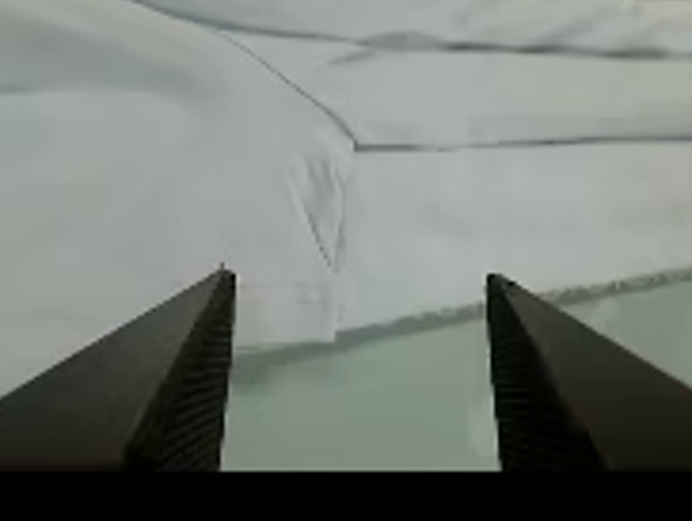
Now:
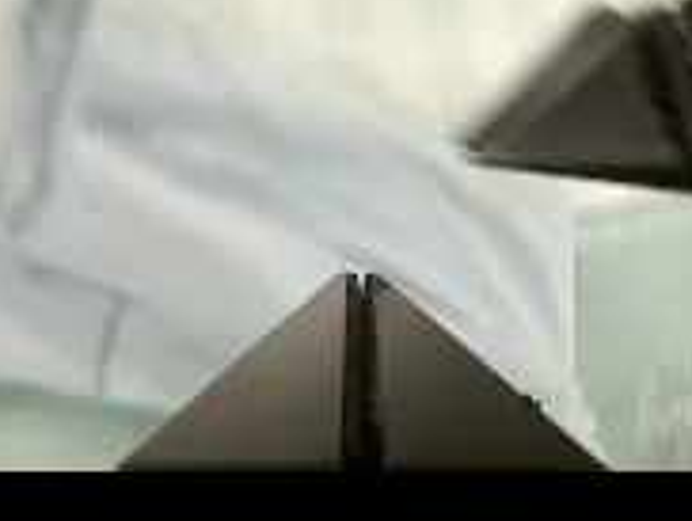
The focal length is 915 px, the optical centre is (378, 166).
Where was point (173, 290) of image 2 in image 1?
[299, 297]
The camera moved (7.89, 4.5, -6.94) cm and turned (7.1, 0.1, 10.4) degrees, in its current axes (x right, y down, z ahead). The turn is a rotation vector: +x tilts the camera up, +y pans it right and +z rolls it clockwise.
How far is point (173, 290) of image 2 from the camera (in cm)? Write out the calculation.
Same point in image 1: (299, 297)
Lens distortion: small
Corrected for the turn = (299, 297) rotated by (-7.1, -0.1, -10.4) degrees = (331, 428)
Disparity in x = 331 - 173 = 158 px
Pixels from centre = 331 - 378 = -47 px
Depth = (focal length * move right - pixels from centre * move ahead) / disparity = (915 * 7.89 - (-47) * (-6.94)) / 158 = (7219.35 - 326.18) / 158 = 6893.17 / 158 = 43.6 cm
